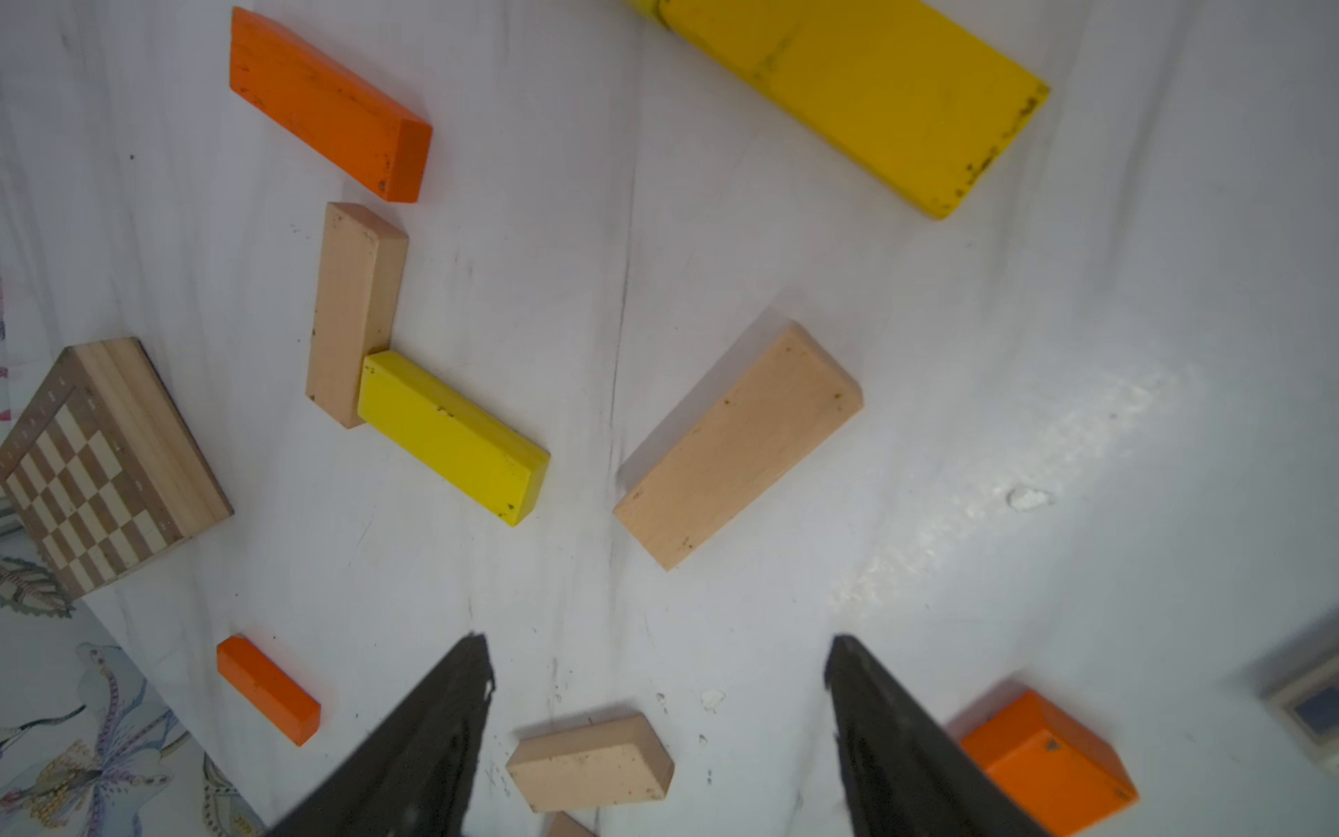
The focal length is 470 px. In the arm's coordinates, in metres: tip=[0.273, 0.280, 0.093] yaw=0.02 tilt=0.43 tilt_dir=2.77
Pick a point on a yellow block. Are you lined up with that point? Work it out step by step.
Yellow block: at (451, 434)
Going straight down, the gripper lands at: (737, 507)
Gap right in the picture ≈ -0.120 m
Gap up in the picture ≈ 0.007 m
Picture right, in the arm's axes = (cos(yaw), sin(yaw)) = (cos(0.02), sin(0.02)) = (1.000, 0.020)
Picture up, in the arm's axes = (-sin(yaw), cos(yaw)) = (-0.020, 1.000)
Move = gap right × picture right + gap up × picture up = -0.120 × (1.000, 0.020) + 0.007 × (-0.020, 1.000) = (-0.120, 0.005) m
New position = tip + move = (0.273, 0.280) + (-0.120, 0.005) = (0.153, 0.285) m
Distance to move = √((-0.120)² + 0.005²) = 0.120 m
Lined up (within 0.02 m)? 0.120 ≥ 0.02, so no
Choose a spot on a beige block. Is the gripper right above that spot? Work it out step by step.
Beige block: at (739, 444)
Going straight down, the gripper lands at: (737, 507)
Gap right in the picture ≈ -0.002 m
Gap up in the picture ≈ 0.021 m
Picture right, in the arm's axes = (cos(yaw), sin(yaw)) = (cos(0.02), sin(0.02)) = (1.000, 0.020)
Picture up, in the arm's axes = (-sin(yaw), cos(yaw)) = (-0.020, 1.000)
Move = gap right × picture right + gap up × picture up = -0.002 × (1.000, 0.020) + 0.021 × (-0.020, 1.000) = (-0.002, 0.021) m
New position = tip + move = (0.273, 0.280) + (-0.002, 0.021) = (0.271, 0.301) m
Distance to move = √((-0.002)² + 0.021²) = 0.021 m
Lined up (within 0.02 m)? 0.021 ≥ 0.02, so no
